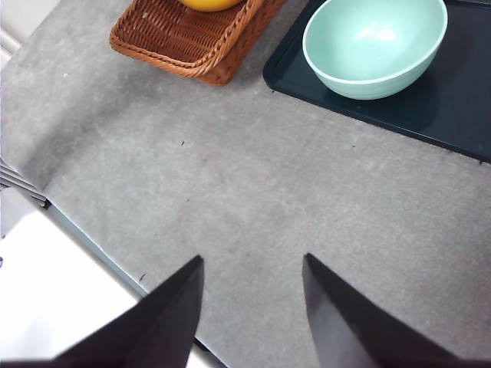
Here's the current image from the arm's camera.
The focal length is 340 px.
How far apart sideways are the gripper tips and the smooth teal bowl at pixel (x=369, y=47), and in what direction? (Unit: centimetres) right 12.2 centimetres
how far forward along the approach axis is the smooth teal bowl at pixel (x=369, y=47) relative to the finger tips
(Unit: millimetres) 284 millimetres
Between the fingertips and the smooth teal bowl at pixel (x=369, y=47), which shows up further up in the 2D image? the smooth teal bowl at pixel (x=369, y=47)
